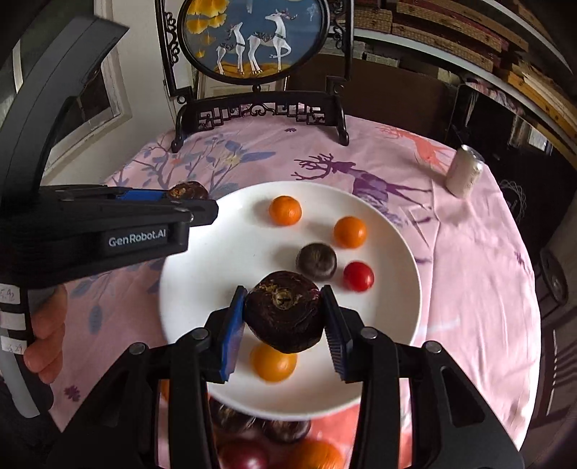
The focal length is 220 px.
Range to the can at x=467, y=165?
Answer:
27.4cm
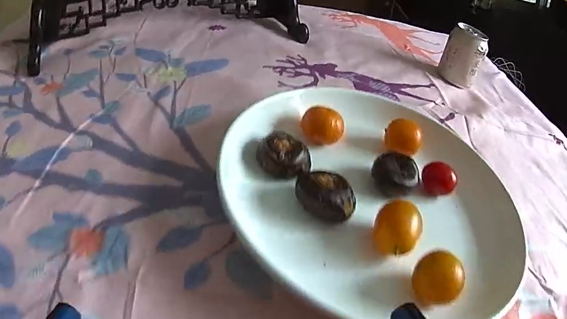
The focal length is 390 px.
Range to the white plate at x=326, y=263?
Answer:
24.4cm
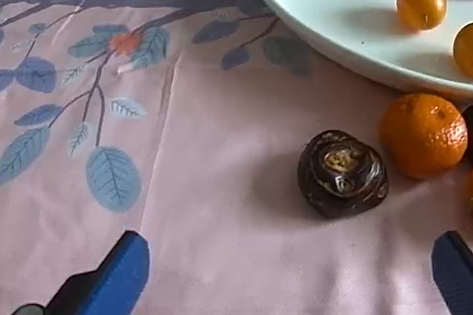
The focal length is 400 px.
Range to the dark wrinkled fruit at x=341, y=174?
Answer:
17.6cm
